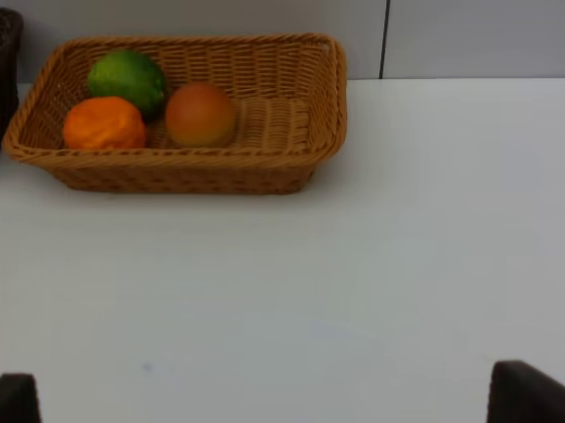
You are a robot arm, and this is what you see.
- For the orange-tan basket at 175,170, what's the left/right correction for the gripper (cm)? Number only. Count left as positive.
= +6.1
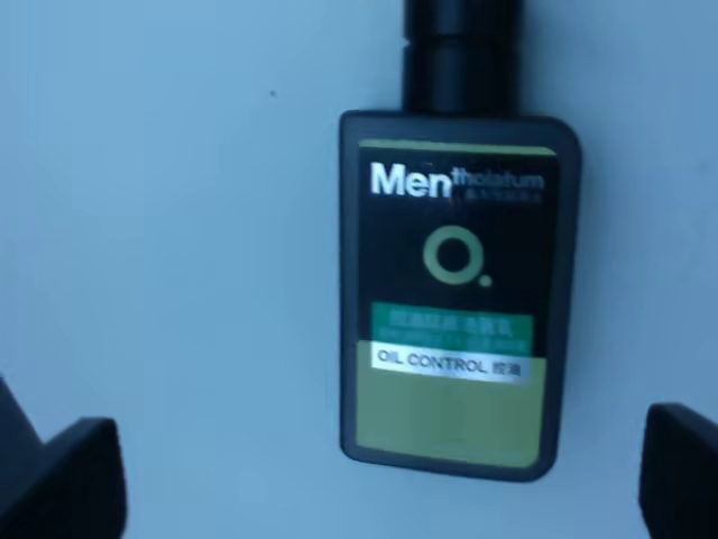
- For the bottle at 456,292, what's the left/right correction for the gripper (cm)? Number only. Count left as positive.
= -2.1
